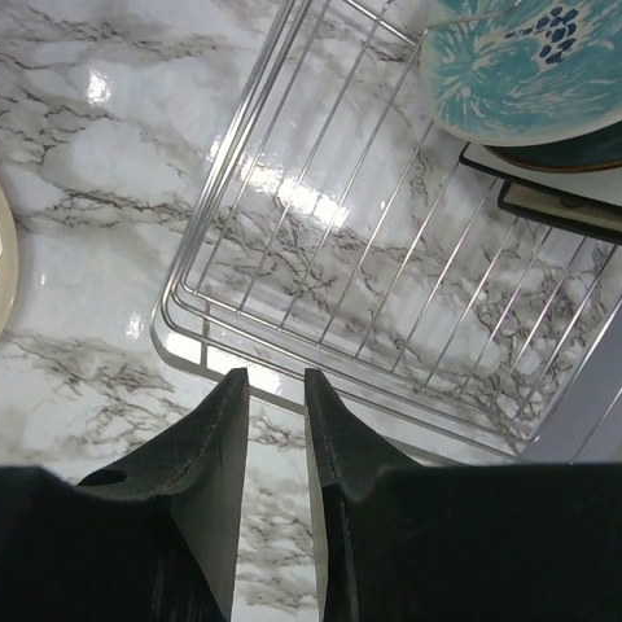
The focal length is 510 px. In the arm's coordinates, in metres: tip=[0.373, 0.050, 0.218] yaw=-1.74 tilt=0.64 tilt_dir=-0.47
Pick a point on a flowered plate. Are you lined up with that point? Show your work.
Flowered plate: pixel (553, 70)
Spot straight below the gripper: (222, 265)
Offset right in the picture: about 0.147 m
Offset up in the picture: about 0.103 m
Picture right, in the arm's axes = (cos(yaw), sin(yaw)) = (cos(-1.74), sin(-1.74)) = (-0.168, -0.986)
Picture up, in the arm's axes = (-sin(yaw), cos(yaw)) = (0.986, -0.168)
Move = offset right * picture right + offset up * picture up = 0.147 * (-0.168, -0.986) + 0.103 * (0.986, -0.168) = (0.077, -0.162) m
Goal = tip + move = (0.373, 0.050) + (0.077, -0.162) = (0.450, -0.112) m
Length of the move = sqrt(0.077^2 + (-0.162)^2) = 0.179 m
Lined up (within 0.02 m)? 0.179 >= 0.02, so no
